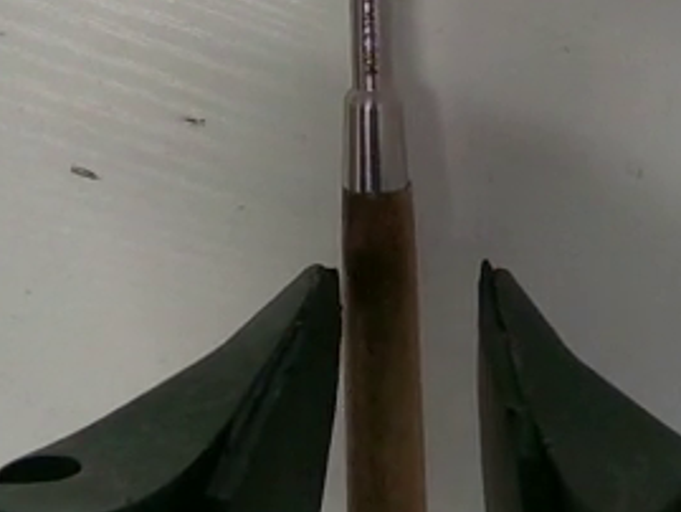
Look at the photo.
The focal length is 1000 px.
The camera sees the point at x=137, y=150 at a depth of 0.169 m.
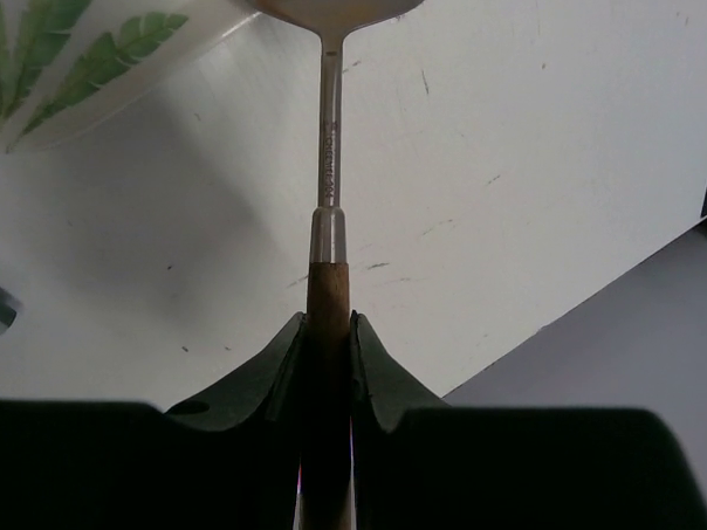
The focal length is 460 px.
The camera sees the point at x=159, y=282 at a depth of 0.205 m.
